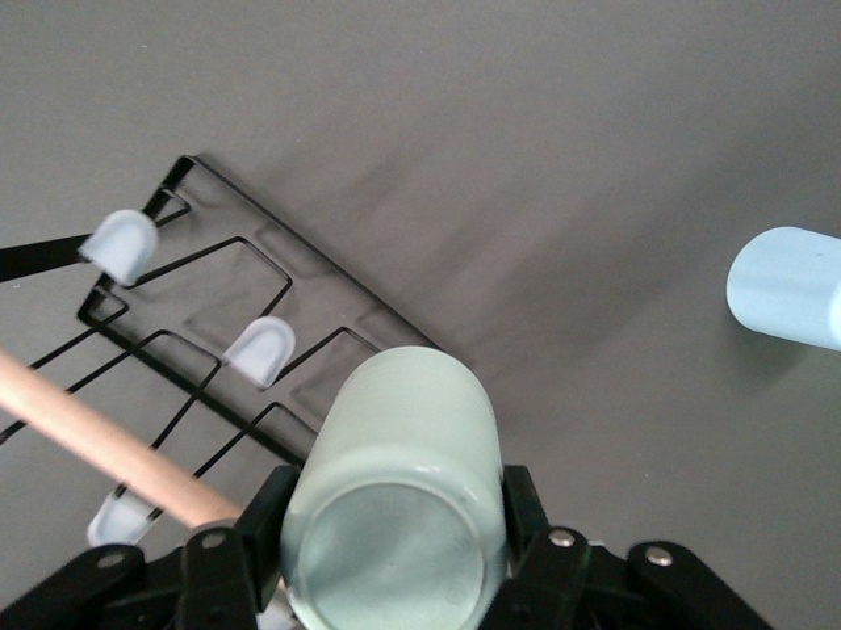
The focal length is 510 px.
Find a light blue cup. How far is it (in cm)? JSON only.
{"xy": [789, 286], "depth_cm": 30.5}
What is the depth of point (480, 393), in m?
0.195
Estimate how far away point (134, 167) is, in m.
0.313
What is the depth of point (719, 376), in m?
0.371
